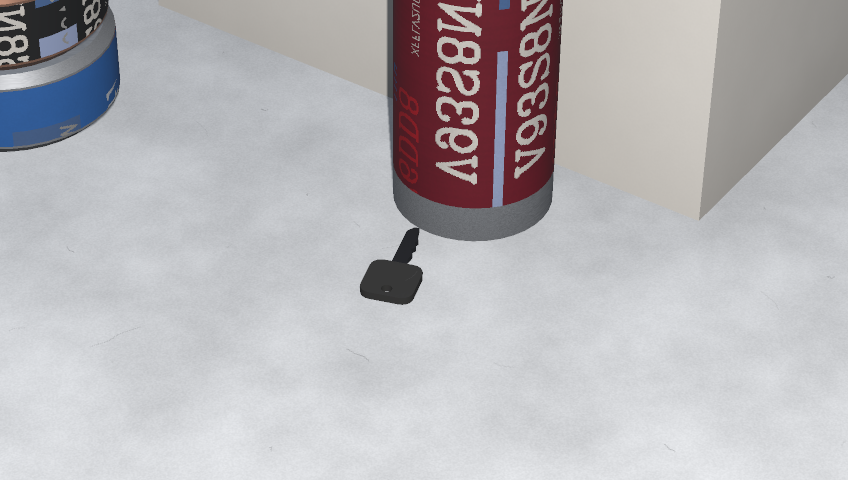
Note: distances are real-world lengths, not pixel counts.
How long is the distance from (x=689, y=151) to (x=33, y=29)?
0.246m

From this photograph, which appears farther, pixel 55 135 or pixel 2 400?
pixel 55 135

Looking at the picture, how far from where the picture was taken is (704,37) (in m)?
0.818

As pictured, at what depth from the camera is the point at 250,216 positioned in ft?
2.832

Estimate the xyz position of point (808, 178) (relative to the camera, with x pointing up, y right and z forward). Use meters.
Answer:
(0.023, 0.146, 0.885)

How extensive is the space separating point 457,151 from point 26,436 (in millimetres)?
183

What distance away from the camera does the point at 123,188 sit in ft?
2.875

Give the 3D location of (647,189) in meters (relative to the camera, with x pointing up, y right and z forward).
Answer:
(0.019, 0.083, 0.870)

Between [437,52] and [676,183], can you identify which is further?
[676,183]

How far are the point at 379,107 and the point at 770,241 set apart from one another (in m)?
0.168

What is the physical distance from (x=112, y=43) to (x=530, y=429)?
0.247 m

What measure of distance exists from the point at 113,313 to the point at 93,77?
11.7 centimetres

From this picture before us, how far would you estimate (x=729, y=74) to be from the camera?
2.745 feet

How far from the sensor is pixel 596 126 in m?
0.869

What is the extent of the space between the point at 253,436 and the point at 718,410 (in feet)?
0.509

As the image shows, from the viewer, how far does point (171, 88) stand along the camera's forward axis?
36.63 inches

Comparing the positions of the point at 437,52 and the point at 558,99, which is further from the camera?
the point at 558,99

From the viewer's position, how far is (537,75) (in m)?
0.819

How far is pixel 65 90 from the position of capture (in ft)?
2.900

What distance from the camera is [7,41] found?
0.864m

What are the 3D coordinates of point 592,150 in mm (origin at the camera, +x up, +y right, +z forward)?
(34, 63, 877)

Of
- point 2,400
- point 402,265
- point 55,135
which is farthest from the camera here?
point 55,135

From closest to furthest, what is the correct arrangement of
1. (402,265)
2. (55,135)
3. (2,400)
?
(2,400), (402,265), (55,135)
